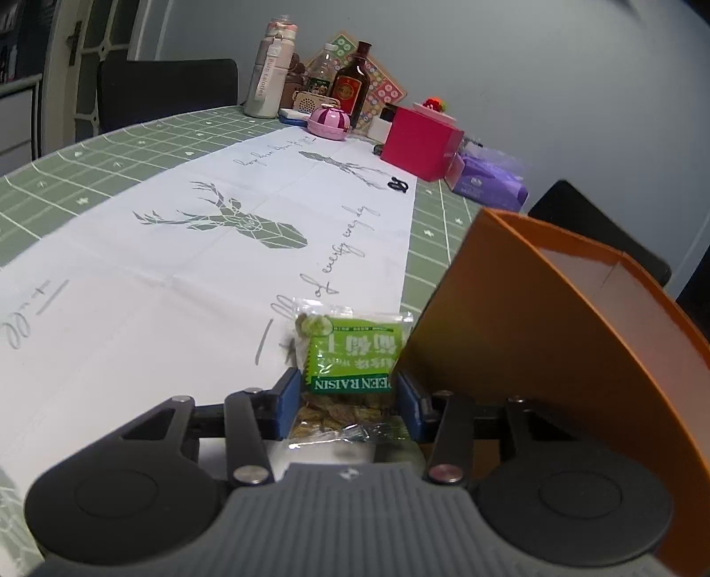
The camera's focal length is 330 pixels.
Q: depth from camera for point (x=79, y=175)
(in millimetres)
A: about 270 millimetres
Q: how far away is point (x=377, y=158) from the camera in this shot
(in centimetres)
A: about 62.5 centimetres
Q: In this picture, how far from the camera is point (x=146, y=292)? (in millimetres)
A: about 184 millimetres
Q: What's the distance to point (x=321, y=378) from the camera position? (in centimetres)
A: about 13.6 centimetres
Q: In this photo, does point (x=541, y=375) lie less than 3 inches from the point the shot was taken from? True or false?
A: false
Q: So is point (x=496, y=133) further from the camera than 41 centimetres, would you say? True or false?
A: true
